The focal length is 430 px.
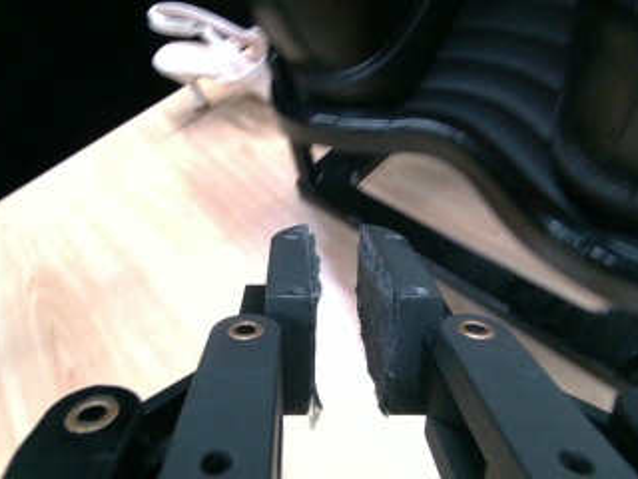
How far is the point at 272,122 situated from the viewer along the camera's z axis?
437mm

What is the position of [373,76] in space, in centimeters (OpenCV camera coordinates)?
(2.7, -8.1, 21.8)

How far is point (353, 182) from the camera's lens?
0.348m

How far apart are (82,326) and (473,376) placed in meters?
0.334

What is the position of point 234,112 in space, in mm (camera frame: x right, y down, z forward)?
(-92, -137, 464)

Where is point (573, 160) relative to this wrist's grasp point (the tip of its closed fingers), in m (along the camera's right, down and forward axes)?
(0.091, -0.038, 0.052)

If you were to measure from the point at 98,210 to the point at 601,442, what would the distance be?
0.433m

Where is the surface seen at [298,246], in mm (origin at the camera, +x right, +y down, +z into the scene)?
(-5, 2, 100)

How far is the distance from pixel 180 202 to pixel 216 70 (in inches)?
5.41

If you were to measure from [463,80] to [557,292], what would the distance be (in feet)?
0.458

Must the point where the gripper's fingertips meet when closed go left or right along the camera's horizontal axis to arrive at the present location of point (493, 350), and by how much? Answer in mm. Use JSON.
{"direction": "right", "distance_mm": 23}

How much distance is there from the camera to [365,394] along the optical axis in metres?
0.252

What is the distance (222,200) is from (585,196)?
28.5 cm

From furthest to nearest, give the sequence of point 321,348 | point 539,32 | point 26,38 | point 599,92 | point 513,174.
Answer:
point 26,38 > point 321,348 > point 539,32 > point 513,174 > point 599,92

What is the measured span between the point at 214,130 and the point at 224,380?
1.385ft

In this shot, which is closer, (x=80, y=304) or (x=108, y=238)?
(x=80, y=304)

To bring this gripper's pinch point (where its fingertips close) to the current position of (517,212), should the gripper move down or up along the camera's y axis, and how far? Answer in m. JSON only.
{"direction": "up", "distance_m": 0.020}

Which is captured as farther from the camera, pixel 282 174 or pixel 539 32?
pixel 282 174

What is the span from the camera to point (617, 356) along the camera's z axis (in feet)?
0.749

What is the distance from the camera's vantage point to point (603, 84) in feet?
0.461

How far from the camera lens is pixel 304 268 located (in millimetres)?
90

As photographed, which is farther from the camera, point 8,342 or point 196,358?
point 8,342

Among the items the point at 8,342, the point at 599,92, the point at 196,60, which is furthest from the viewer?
the point at 196,60

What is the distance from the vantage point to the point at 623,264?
0.158m

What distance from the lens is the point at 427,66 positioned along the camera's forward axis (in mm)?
232

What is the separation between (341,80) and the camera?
221 mm

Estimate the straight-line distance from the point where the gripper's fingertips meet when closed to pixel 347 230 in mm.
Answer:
220
